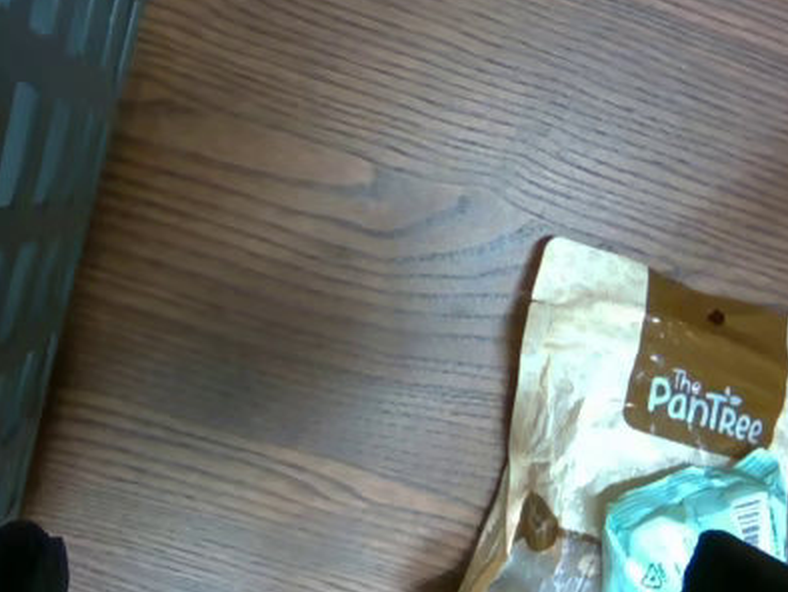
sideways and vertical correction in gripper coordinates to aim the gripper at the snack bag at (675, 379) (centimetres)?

Right by 11.9cm, down by 5.4cm

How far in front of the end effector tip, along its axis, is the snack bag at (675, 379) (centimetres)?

14.5cm

